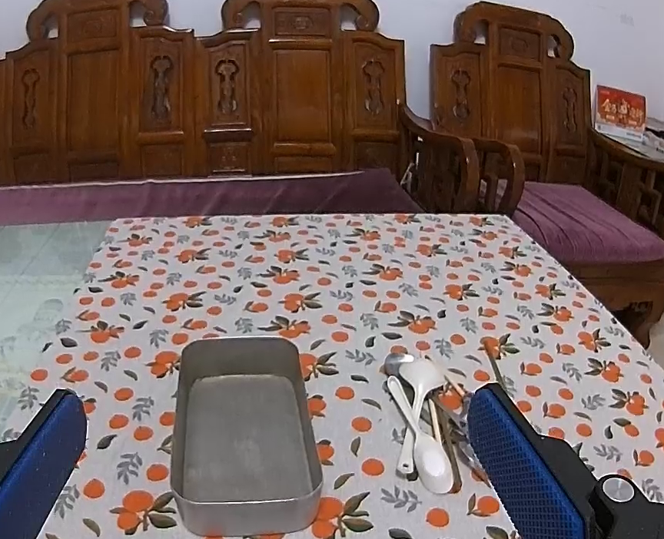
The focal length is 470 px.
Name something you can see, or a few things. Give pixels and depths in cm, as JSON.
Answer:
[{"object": "orange-print tablecloth", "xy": [355, 289], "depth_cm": 70.9}, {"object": "purple cushion", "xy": [155, 197], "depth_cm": 129.9}, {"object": "empty grey metal tin", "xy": [247, 435], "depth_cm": 44.4}]

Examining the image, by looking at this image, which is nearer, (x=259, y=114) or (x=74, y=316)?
(x=74, y=316)

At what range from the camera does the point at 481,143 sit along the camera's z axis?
1.19m

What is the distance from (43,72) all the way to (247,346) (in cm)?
142.8

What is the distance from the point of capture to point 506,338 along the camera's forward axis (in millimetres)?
621

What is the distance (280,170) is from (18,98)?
0.98 metres

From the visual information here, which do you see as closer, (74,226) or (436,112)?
(74,226)

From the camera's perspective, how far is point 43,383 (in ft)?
1.53

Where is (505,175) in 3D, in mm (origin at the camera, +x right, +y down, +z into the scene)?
(475, -250, 1207)

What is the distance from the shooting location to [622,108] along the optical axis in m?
1.63

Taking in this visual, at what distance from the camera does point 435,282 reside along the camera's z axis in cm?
74.2

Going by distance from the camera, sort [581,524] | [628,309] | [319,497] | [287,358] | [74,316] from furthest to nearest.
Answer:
1. [628,309]
2. [74,316]
3. [287,358]
4. [319,497]
5. [581,524]

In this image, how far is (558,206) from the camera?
1.37m

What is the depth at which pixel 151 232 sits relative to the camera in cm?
83.9

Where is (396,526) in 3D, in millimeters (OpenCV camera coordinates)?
(61, 222, 366)

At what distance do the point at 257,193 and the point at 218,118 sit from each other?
328 mm

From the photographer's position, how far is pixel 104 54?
4.377 feet

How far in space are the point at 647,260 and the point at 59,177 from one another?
6.289 ft
